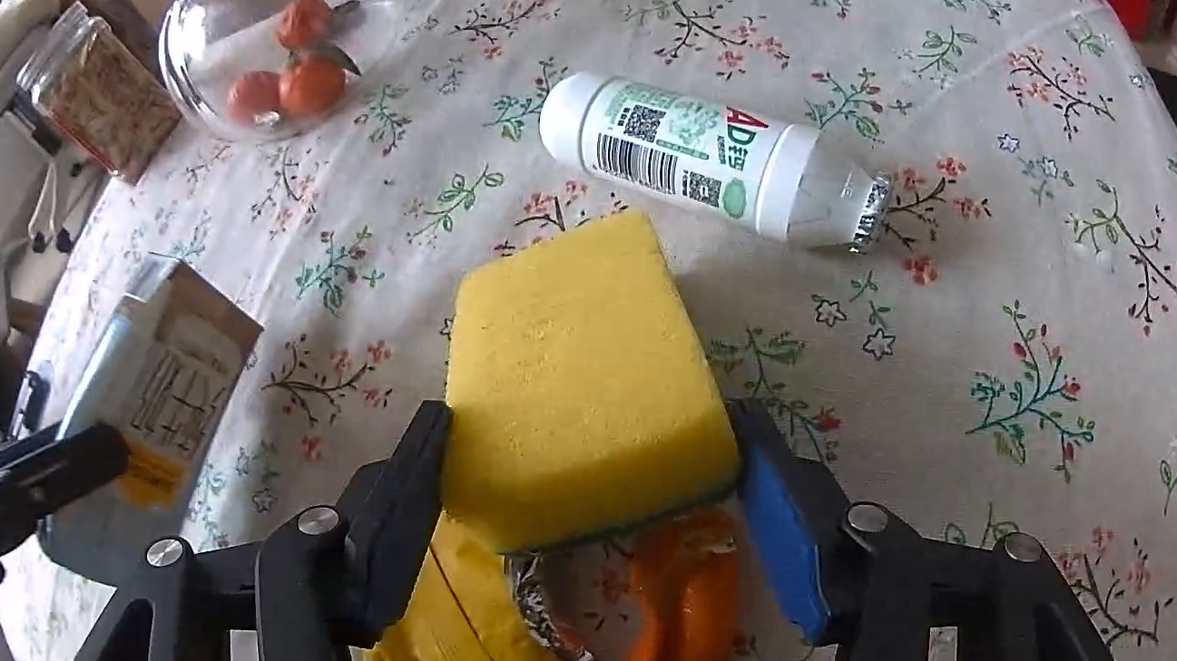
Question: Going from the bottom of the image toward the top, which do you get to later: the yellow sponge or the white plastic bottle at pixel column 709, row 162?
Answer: the white plastic bottle

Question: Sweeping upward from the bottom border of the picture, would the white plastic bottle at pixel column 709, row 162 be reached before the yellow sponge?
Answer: no

